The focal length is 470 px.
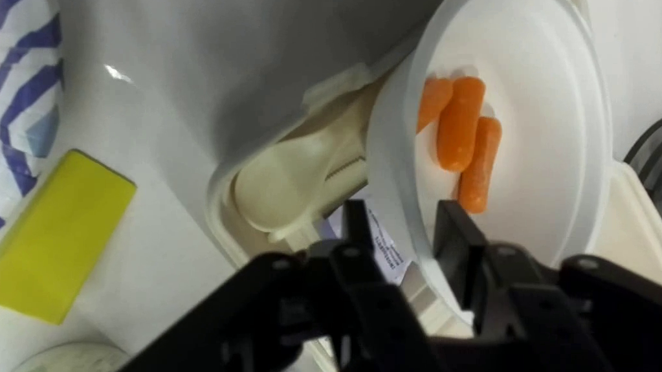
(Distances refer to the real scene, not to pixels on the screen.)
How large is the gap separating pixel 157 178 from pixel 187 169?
0.014m

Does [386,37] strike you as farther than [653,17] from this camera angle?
No

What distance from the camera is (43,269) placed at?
0.168 metres

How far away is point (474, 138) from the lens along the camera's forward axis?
0.745ft

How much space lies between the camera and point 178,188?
20.7 centimetres

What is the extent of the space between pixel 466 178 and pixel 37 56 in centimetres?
18.5

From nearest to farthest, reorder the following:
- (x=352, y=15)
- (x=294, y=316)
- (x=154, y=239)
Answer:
(x=294, y=316)
(x=154, y=239)
(x=352, y=15)

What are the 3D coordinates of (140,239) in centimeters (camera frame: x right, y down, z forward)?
(-8.3, 2.3, 20.4)

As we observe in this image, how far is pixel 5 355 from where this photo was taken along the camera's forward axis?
18.7 centimetres

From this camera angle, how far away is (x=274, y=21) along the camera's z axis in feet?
0.688

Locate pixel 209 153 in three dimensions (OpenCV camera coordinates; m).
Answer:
(-0.055, -0.014, 0.210)

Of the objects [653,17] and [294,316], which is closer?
[294,316]

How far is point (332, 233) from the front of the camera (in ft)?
0.818

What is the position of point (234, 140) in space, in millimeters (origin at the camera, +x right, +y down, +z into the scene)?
(-44, -21, 215)

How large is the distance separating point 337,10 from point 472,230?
0.131m

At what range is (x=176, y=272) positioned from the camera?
0.713 feet

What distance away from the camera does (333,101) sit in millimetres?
210

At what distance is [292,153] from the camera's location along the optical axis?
8.38 inches

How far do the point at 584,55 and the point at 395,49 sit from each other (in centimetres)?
8.7

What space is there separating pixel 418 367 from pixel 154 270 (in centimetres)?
16.3

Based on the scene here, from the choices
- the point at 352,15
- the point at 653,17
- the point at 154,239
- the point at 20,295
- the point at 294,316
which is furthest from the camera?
the point at 653,17

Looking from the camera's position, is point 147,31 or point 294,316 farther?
point 147,31

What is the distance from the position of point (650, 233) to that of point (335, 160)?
26.9cm
